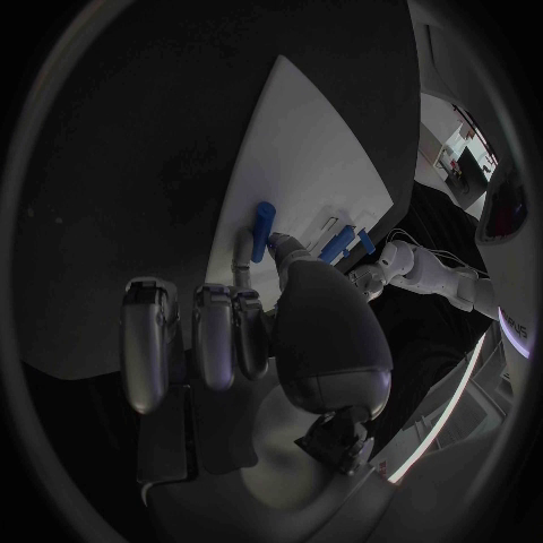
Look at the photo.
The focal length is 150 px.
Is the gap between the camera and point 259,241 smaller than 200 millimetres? Yes
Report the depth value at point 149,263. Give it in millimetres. I'd say 99 millimetres.
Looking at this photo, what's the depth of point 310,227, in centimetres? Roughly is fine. It's 17 centimetres away.
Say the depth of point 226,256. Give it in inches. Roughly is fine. Its depth is about 5 inches.
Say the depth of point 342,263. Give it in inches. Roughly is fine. Estimated at 19 inches.
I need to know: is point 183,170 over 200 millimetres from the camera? No
